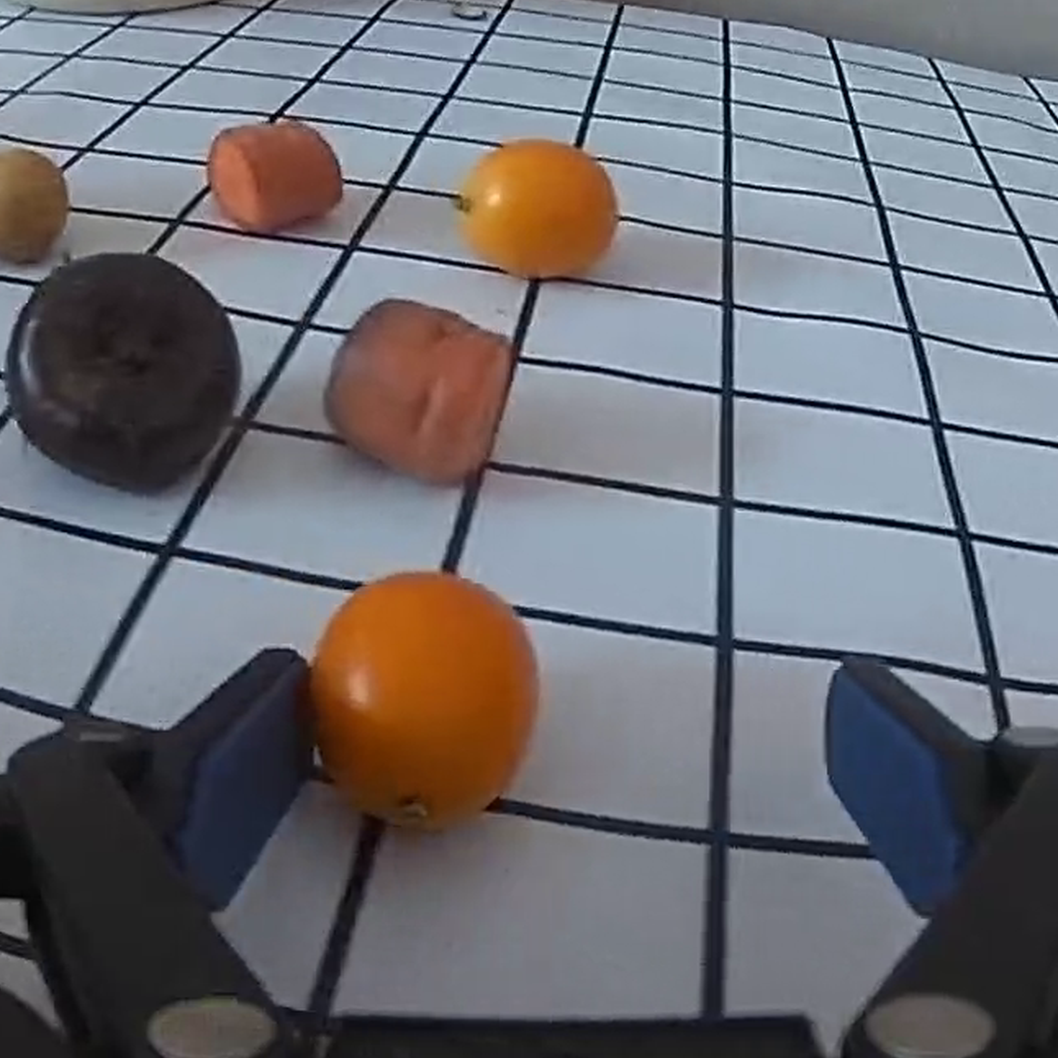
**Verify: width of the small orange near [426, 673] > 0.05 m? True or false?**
False

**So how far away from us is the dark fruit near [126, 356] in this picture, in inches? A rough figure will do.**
8 in

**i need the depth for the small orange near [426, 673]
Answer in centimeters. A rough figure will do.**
13 cm

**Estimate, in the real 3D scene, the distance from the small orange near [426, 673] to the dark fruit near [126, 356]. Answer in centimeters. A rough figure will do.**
10 cm

